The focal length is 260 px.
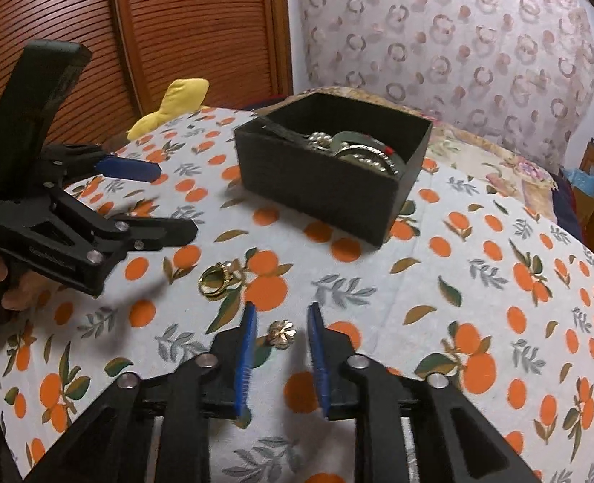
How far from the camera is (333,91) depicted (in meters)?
1.170

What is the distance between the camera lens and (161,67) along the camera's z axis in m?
0.647

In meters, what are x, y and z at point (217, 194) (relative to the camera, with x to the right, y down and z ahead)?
(-0.070, -0.042, 0.223)

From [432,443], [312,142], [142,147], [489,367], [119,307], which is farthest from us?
[142,147]

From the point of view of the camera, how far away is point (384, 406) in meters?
0.059

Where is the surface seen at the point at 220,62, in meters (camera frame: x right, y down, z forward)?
(-0.294, -0.719, 0.836)

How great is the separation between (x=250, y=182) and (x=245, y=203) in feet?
0.061

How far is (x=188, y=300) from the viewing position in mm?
151

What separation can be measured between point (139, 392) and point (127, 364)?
3.32 inches

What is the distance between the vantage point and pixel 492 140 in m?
1.429

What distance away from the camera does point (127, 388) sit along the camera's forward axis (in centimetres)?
5.8

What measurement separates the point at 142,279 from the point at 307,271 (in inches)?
4.56

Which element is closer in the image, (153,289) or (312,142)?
(153,289)

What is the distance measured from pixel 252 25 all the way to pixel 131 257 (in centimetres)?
118.4

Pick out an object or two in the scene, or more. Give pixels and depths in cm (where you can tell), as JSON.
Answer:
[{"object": "gold ring", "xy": [220, 279]}, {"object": "orange-print cloth", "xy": [369, 300], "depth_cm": 14.9}, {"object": "black box", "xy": [326, 189], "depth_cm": 17.0}]

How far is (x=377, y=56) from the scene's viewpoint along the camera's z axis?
60.53 inches

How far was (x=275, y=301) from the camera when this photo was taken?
5.93 inches

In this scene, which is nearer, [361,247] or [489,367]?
[489,367]
